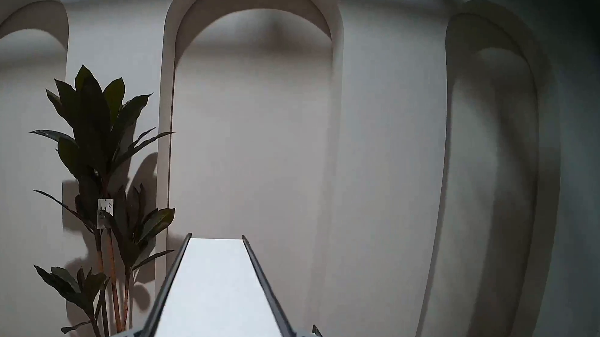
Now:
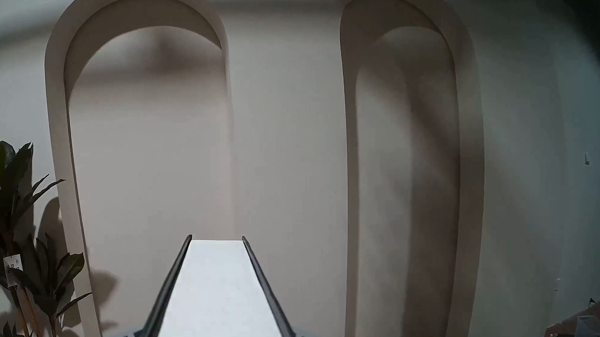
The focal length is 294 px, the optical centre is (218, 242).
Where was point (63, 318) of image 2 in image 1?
[138, 272]
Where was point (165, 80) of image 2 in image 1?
[273, 59]
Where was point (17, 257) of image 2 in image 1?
[110, 202]
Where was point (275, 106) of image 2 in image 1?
[382, 94]
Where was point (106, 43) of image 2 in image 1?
[221, 17]
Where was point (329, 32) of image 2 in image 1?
[436, 38]
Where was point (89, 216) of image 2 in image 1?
[177, 180]
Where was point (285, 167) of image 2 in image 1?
[385, 155]
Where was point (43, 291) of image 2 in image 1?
[127, 240]
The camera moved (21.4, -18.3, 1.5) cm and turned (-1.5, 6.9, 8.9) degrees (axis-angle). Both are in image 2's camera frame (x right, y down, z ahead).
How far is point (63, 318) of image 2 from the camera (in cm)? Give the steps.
In image 1: (138, 272)
Lens distortion: too large to triangulate
Depth ≈ 137.5 cm
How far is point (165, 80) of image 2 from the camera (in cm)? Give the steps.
In image 1: (273, 59)
Lens distortion: too large to triangulate
Depth ≈ 135.6 cm
